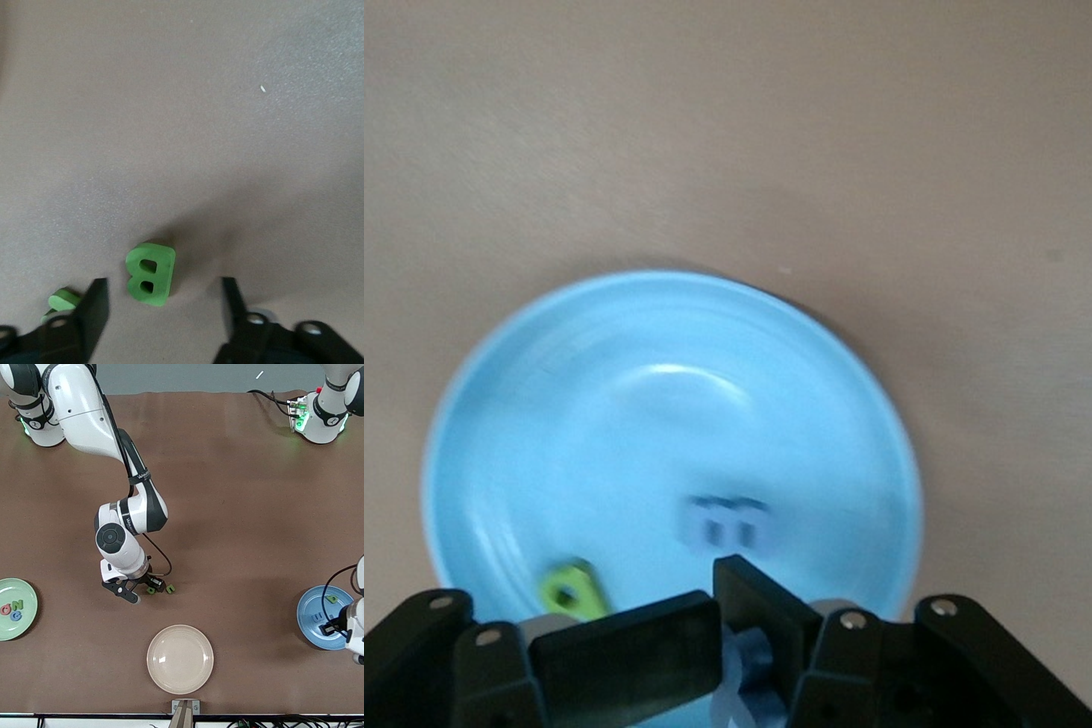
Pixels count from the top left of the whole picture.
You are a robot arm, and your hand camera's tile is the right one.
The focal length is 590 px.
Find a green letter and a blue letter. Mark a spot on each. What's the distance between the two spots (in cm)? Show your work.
Green letter: at (569, 589), depth: about 25.8 cm
Blue letter: at (726, 521), depth: about 25.1 cm
Gap across the image: about 7.7 cm
Depth gap = 25.8 - 25.1 = 0.7 cm
Distance = sqrt(gap across the image^2 + depth gap^2) = sqrt(7.7^2 + 0.7^2) = 7.7 cm
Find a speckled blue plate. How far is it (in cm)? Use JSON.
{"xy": [656, 349], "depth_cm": 23.8}
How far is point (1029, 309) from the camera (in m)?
0.243
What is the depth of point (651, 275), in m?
0.219
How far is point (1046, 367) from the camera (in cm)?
24.7
